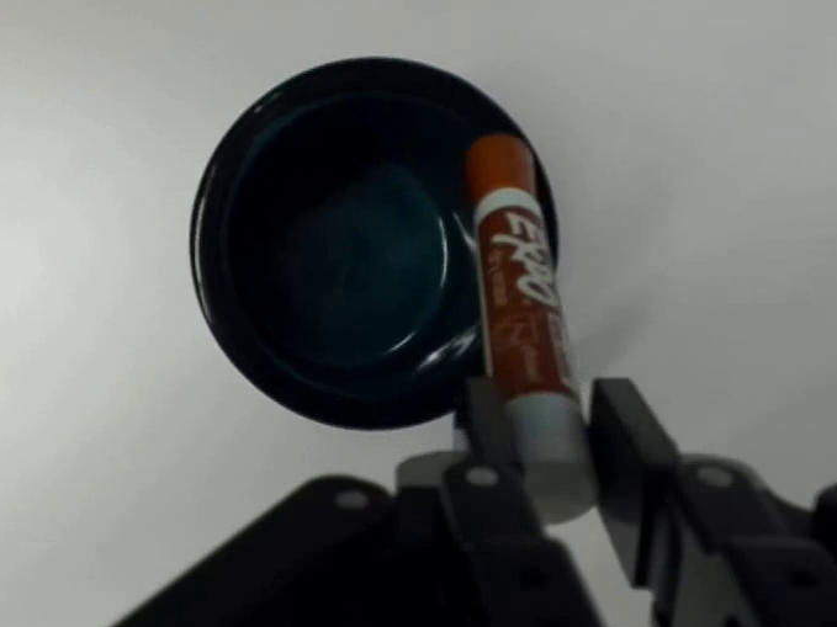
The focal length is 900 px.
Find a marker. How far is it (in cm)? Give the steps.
Position in the image: (524, 286)
Edge pixels: (483, 336), (562, 321)
Apparent size = sqrt((562 - 483)**2 + (336 - 321)**2) = 80 px
True size ~ 1.7 cm
Distance from the camera = focal length * true size / apparent size = 900 * 1.7 / 80 = 19.1 cm
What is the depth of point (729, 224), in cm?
37.1
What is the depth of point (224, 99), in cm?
33.5
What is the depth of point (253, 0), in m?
0.336
